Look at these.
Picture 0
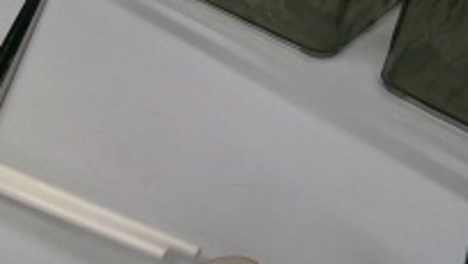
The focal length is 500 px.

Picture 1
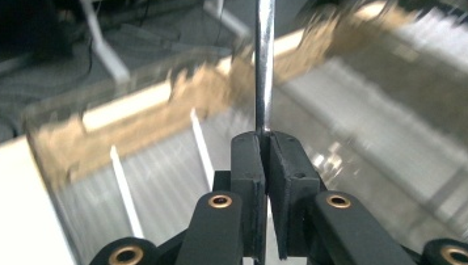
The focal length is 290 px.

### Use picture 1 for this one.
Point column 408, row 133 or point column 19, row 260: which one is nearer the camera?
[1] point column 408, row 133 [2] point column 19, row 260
2

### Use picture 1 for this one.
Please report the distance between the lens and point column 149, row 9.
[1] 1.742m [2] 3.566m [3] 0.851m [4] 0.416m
1

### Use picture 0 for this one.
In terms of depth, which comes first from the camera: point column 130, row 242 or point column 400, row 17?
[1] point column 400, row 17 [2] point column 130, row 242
2

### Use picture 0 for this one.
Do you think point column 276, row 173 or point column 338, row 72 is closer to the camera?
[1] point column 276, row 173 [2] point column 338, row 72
1

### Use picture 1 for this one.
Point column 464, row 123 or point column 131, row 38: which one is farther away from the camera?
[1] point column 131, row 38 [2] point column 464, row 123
1

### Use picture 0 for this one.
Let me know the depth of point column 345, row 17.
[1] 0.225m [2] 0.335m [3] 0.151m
1

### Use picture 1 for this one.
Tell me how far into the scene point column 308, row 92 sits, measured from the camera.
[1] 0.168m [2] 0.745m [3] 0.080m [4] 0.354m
4

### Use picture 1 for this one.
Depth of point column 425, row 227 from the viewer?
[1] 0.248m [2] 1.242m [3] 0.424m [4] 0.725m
1

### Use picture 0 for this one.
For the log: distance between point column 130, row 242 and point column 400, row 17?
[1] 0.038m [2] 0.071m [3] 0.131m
3

